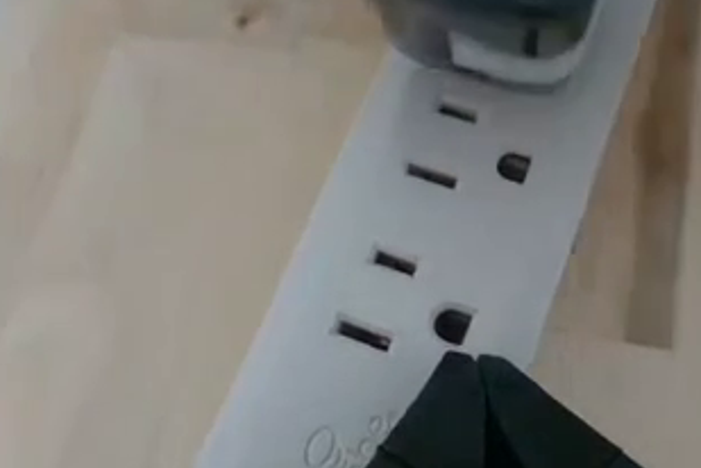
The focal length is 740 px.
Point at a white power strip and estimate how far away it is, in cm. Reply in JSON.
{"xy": [434, 251], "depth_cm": 11.2}
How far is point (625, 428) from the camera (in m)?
0.108
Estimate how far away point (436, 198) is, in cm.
11.4
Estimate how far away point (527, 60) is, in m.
0.101
